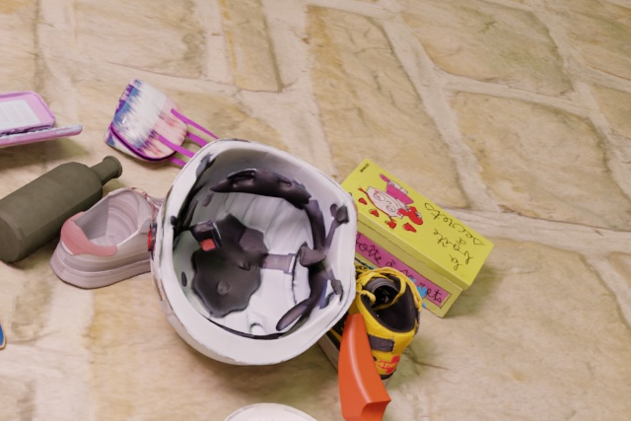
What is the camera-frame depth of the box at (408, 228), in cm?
125.0
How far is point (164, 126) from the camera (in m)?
1.229
